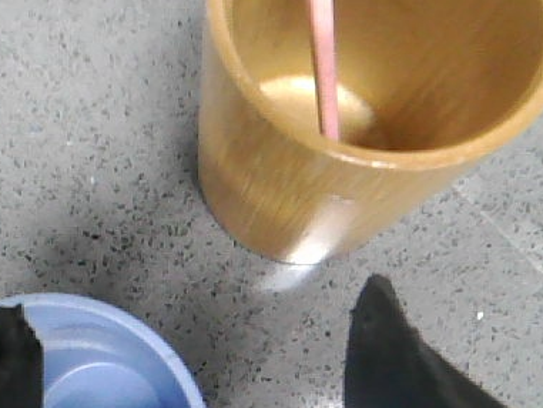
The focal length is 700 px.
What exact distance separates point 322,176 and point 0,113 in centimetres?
17.1

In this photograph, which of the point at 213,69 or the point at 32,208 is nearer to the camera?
the point at 213,69

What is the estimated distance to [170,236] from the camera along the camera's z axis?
0.881 ft

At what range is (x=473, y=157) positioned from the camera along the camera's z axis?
5.92 inches

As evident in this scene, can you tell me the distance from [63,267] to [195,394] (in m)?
0.125

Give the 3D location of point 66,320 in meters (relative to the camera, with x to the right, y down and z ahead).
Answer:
(-0.054, 0.031, 0.182)

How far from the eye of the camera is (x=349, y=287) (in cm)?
27.2

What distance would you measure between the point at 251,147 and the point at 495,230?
15.4cm

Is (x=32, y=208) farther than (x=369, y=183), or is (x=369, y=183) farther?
(x=32, y=208)

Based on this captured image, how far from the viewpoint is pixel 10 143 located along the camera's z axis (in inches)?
10.66

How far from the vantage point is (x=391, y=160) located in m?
0.146

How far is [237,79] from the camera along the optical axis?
0.470 ft

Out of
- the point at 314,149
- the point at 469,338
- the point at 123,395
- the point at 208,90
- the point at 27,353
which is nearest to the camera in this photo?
the point at 27,353

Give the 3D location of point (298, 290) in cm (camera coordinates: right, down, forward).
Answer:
(1.0, 3.3, 26.9)

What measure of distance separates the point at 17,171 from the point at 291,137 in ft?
0.533

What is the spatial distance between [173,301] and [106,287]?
1.03 inches

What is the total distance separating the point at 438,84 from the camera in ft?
0.739

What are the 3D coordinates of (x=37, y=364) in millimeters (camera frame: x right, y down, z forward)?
(-37, 26, 109)

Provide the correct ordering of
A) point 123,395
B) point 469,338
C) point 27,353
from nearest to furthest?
point 27,353 < point 123,395 < point 469,338

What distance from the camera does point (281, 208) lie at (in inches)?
7.43

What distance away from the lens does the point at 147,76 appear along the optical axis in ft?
0.927

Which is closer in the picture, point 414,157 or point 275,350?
point 414,157

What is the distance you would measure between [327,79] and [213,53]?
0.187 feet
